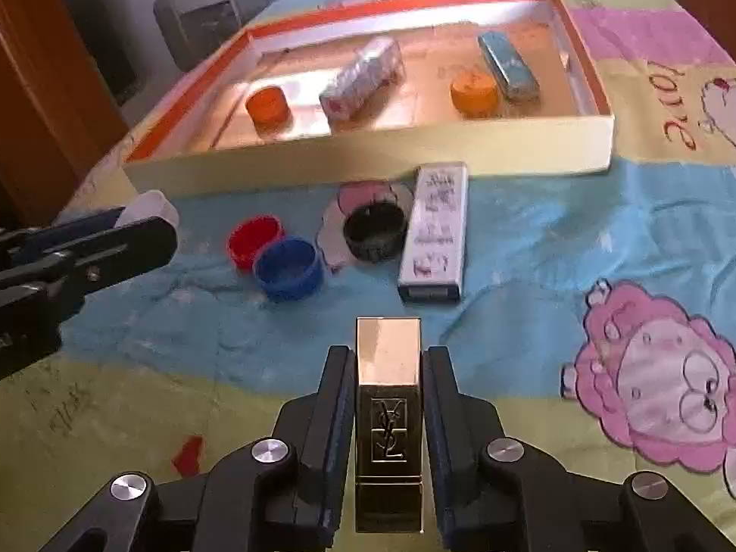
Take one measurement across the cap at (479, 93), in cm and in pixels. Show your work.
Actual size ≈ 3.0 cm
Endpoints: (450, 93), (499, 93)
Size in pixels = 499 - 450 = 49 px
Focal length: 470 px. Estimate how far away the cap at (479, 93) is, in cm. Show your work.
Depth = focal length * actual size / size in pixels = 470 * 3.0 / 49 = 28.8 cm
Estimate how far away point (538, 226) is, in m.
0.202
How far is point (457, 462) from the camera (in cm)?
7.1
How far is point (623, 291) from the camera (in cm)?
16.9
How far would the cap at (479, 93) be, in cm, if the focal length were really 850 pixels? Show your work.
Depth = focal length * actual size / size in pixels = 850 * 3.0 / 49 = 52.0 cm
